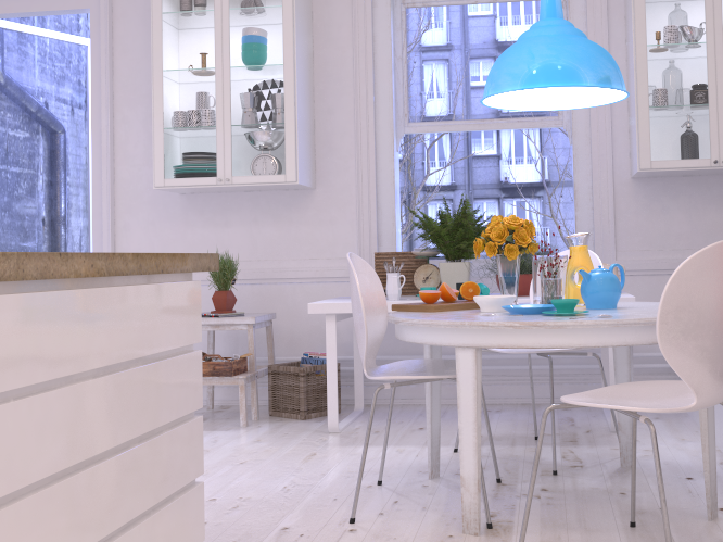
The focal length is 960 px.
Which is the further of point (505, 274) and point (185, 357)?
point (505, 274)

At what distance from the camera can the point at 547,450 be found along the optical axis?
4.05m

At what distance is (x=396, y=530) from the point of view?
9.67ft

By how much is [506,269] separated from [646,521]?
1017 millimetres

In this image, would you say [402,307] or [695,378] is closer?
[695,378]

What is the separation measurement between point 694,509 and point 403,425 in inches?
76.4

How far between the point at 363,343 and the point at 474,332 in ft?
1.50

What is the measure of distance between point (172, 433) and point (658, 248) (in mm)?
3736

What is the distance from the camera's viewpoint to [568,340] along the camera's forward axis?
273 centimetres

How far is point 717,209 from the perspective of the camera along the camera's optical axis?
5172mm

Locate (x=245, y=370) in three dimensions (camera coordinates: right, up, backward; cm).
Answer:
(-59, -51, -505)

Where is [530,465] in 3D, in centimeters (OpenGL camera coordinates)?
(66, -76, -377)

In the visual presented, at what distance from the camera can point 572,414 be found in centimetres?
492

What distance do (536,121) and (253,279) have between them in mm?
1884

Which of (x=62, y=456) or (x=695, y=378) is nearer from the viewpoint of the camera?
(x=62, y=456)

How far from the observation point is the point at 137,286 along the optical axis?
1.98 metres

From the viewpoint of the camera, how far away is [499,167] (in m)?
8.70

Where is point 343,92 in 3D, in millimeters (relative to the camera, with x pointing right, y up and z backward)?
(-104, 1033, -5556)

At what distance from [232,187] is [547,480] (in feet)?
8.60

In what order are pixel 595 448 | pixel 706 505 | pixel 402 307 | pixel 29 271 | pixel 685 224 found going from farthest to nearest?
1. pixel 685 224
2. pixel 595 448
3. pixel 402 307
4. pixel 706 505
5. pixel 29 271

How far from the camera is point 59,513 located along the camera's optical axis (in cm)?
167

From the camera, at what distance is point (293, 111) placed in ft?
17.1

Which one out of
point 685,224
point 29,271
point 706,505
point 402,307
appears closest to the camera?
point 29,271
